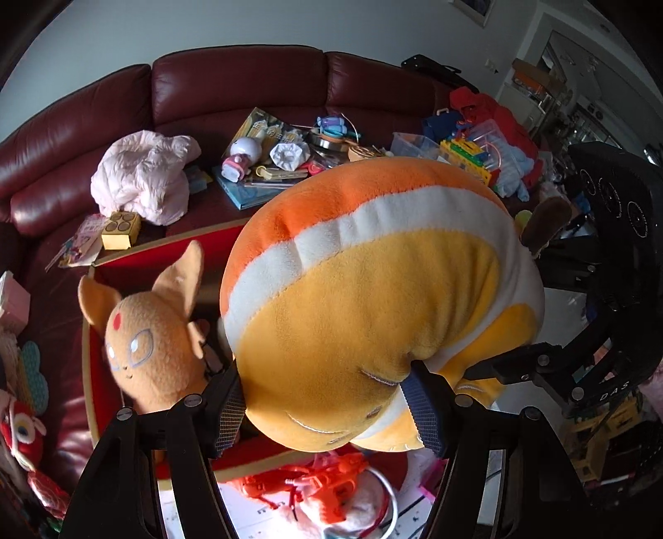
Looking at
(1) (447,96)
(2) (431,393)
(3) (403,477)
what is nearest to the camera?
(2) (431,393)

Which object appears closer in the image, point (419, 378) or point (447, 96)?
point (419, 378)

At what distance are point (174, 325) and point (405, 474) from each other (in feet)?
1.484

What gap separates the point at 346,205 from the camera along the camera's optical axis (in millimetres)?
92

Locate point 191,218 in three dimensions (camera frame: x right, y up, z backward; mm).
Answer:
(-392, 180, -638)

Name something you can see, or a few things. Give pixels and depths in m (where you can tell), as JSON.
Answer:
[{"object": "red box", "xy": [89, 373]}, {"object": "orange plush", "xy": [373, 299], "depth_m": 0.091}]

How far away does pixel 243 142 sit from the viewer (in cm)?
68.4

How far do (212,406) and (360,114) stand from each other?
1228 millimetres

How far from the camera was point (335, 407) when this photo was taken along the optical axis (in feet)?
0.317

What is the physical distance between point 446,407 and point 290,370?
60mm

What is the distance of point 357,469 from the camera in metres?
0.295

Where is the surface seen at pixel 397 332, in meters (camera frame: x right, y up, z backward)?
(0.026, -0.019, -0.094)

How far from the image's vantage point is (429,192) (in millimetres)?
93

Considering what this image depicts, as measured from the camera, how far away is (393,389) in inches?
4.15

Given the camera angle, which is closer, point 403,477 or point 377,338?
point 377,338

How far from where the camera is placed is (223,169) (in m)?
0.678

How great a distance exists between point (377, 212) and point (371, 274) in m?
0.023

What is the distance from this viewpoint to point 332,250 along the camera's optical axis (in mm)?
91
